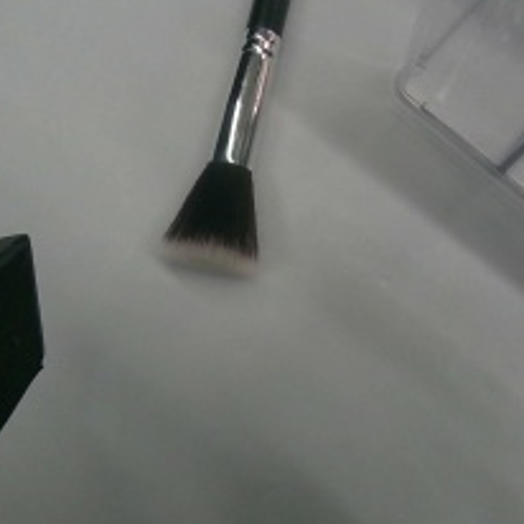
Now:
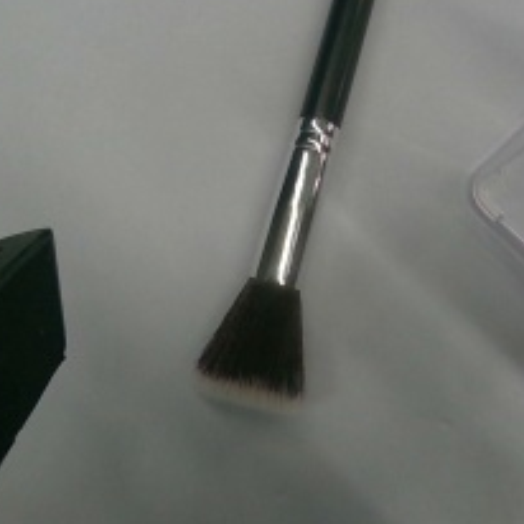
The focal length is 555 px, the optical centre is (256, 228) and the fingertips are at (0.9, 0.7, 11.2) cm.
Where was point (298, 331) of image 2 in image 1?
[250, 203]
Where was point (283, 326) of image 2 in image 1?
[237, 196]
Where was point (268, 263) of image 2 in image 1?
[223, 147]
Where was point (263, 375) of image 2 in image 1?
[219, 233]
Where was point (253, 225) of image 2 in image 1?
[209, 126]
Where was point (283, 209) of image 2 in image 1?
[233, 102]
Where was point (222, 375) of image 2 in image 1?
[183, 236]
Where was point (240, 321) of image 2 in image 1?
[199, 195]
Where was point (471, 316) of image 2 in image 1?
[403, 188]
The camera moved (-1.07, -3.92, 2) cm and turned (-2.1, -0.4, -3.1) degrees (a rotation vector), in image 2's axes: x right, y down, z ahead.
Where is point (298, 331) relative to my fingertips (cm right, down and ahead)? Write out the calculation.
Same point in image 1: (250, 203)
Lens distortion: small
With the camera's turn undone = (250, 203) rotated by (2.1, 0.4, 3.1) degrees = (256, 182)
Shift in y = 182 - 331 = -149 px
Pixels from centre = 182 - 228 = -46 px
Depth = (focal length * move down - pixels from centre * move ahead) / shift = (555 * (-3.92) - (-46) * 2) / (-149) = (-2175.6 - (-92)) / (-149) = -2083.6 / (-149) = 14.0 cm
Right of the camera = (x - centre x) * depth / focal length = (298 - 256) * 14.0 / 555 = 1.1 cm
Down from the camera = (y - centre y) * depth / focal length = (331 - 228) * 14.0 / 555 = 2.6 cm
From the fingertips = (right, down, depth) - fingertips = (1.1, 2.6, 14.0) - (0.9, 0.7, 11.2) = (0.2, 1.9, 2.8) cm
Between the fingers? no
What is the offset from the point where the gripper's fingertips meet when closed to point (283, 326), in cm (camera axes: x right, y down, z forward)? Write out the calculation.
Same point in image 1: (237, 196)
Lens distortion: small
With the camera's turn undone = (237, 196) rotated by (2.1, 0.4, 3.1) degrees = (243, 175)
Shift in y = 175 - 326 = -151 px
Pixels from centre = 175 - 228 = -53 px
Depth = (focal length * move down - pixels from centre * move ahead) / shift = (555 * (-3.92) - (-53) * 2) / (-151) = (-2175.6 - (-106)) / (-151) = -2069.6 / (-151) = 13.7 cm
Right of the camera = (x - centre x) * depth / focal length = (283 - 256) * 13.7 / 555 = 0.7 cm
Down from the camera = (y - centre y) * depth / focal length = (326 - 228) * 13.7 / 555 = 2.4 cm
From the fingertips = (right, down, depth) - fingertips = (0.7, 2.4, 13.7) - (0.9, 0.7, 11.2) = (-0.2, 1.7, 2.5) cm
Between the fingers? no
